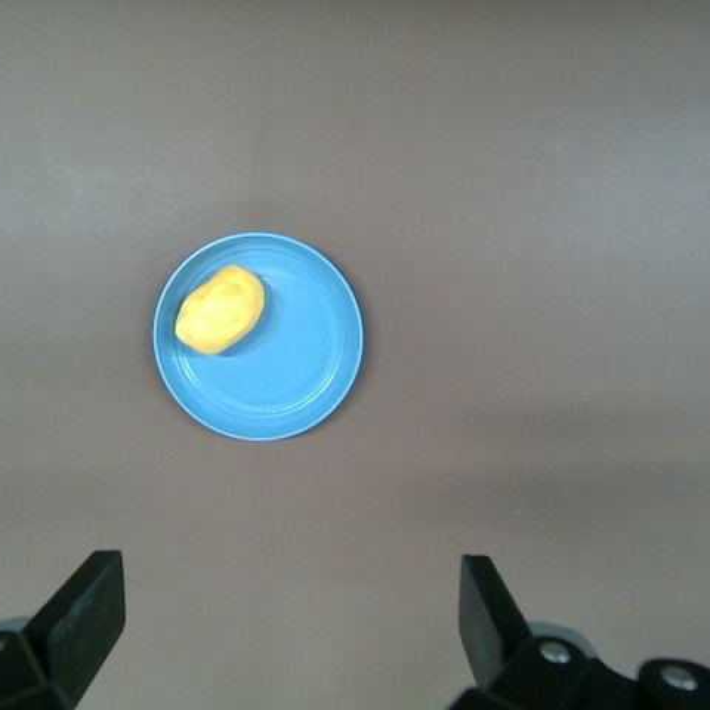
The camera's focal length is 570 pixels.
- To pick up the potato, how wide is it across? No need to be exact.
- Around 6 cm, I'd say.
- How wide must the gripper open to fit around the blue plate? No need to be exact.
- My estimate is 20 cm.
